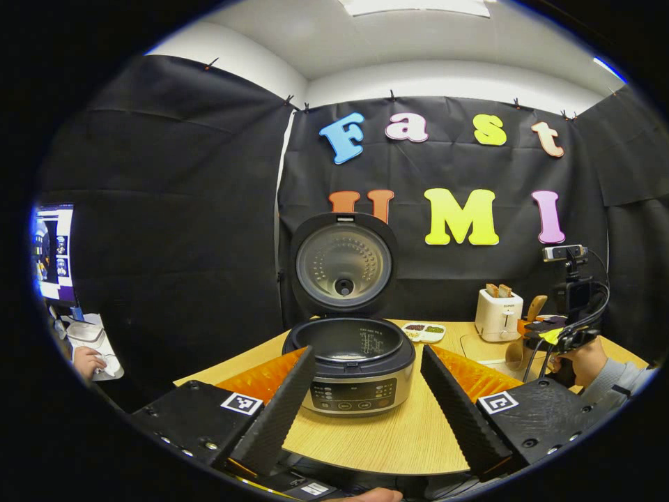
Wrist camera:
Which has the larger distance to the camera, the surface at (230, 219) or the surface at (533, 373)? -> The surface at (230, 219).
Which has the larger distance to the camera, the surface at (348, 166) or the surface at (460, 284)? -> The surface at (348, 166).
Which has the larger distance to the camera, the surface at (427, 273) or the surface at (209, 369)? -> The surface at (427, 273).
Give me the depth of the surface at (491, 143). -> 77.9 cm.
